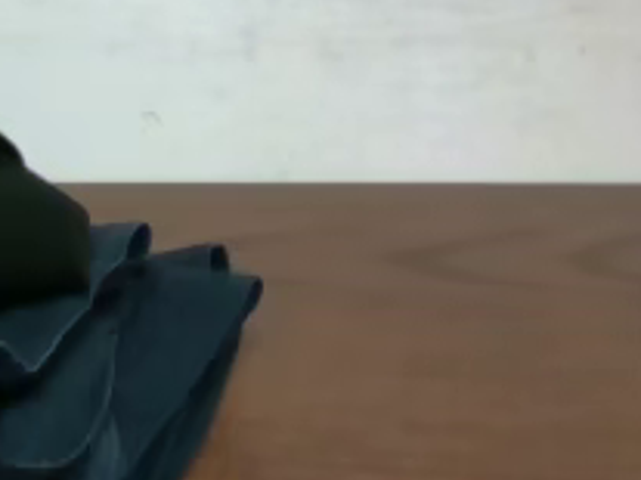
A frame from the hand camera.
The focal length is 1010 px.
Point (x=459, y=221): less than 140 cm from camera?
Yes.
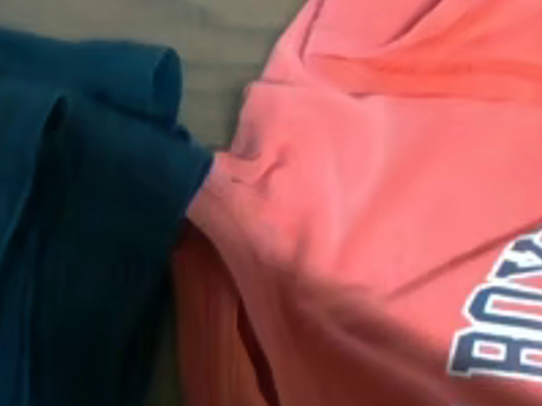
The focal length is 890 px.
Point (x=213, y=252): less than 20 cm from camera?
No.
